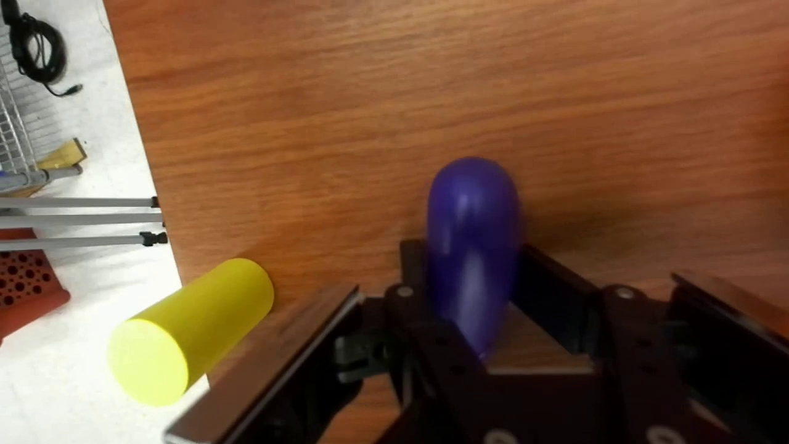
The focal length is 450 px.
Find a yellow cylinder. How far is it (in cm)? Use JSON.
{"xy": [171, 343], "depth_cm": 13.9}
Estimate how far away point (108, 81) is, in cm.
103.3
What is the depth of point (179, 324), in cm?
14.6
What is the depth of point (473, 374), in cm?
8.5
